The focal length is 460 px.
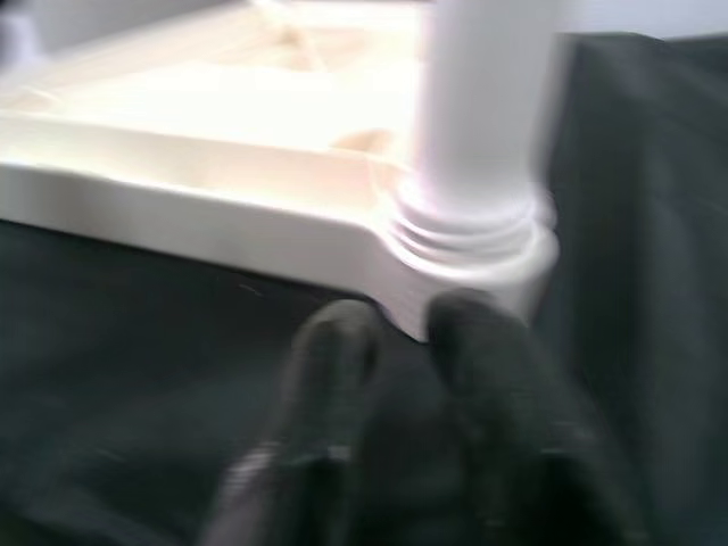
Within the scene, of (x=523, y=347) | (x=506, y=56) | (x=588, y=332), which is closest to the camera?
(x=523, y=347)

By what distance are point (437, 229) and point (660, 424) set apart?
3.04 inches

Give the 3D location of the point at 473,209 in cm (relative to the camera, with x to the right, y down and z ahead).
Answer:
(3.0, -1.6, 12.8)

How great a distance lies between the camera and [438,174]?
12.8 cm

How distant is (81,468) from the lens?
11.6cm

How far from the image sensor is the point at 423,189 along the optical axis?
0.441 feet

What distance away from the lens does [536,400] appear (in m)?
0.058

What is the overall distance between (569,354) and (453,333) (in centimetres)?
7.2

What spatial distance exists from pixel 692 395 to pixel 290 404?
11.8cm

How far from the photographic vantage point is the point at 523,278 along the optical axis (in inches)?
4.69

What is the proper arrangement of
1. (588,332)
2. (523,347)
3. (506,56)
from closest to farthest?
(523,347) < (506,56) < (588,332)

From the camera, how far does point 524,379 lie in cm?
6.1

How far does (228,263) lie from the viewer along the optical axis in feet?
0.552

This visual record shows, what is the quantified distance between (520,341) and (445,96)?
6.8cm

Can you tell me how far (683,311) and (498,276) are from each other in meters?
0.075

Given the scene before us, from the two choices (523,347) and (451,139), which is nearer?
(523,347)

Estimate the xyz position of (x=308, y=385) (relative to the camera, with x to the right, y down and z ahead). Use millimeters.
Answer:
(-8, 16, 64)

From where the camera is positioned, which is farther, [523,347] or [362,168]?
[362,168]

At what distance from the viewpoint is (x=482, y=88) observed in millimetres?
108

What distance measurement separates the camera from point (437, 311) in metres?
0.089

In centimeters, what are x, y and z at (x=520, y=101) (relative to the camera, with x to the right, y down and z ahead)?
(3.8, -4.0, 11.1)

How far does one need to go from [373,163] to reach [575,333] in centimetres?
8.1

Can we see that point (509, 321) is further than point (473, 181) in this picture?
No
